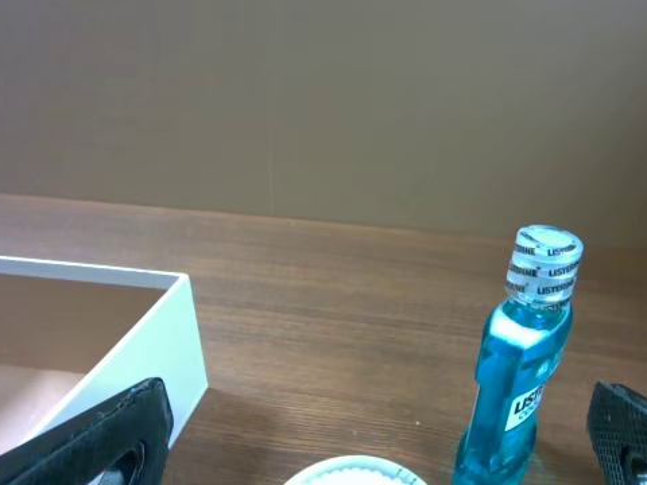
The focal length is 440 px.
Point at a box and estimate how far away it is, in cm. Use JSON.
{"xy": [78, 329], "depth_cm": 32.3}
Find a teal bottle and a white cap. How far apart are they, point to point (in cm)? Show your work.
Teal bottle: pixel (527, 325), depth ~ 21.0 cm
White cap: pixel (549, 248), depth ~ 19.9 cm
Offset across the image ~ 3.8 cm
Depth offset = 21.0 - 19.9 = 1.1 cm
Distance = sqrt(offset across the image**2 + depth offset**2) = sqrt(3.8**2 + 1.1**2) = 4.0 cm
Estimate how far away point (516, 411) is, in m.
0.226
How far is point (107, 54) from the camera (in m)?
0.559
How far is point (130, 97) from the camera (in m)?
0.582
